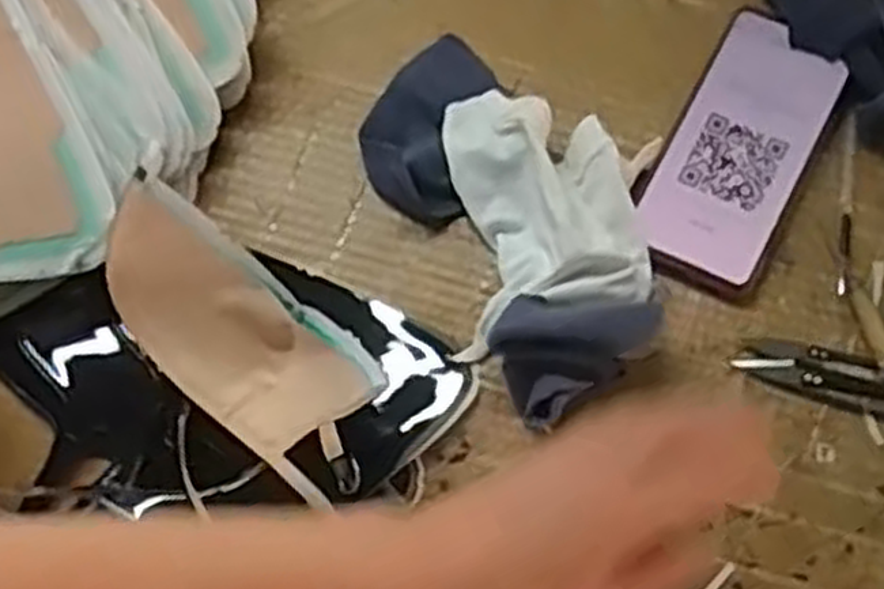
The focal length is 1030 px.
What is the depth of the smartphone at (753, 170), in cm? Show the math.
Edge pixels: (785, 27), (664, 269)
Actual span parallel to the image plane ≈ 14.8 cm
Span in the image = √((785 - 664)² + (269 - 27)²) = 271 px
Depth = focal length × actual span / span in the image = 1030 × 14.8 / 271 = 56.3 cm
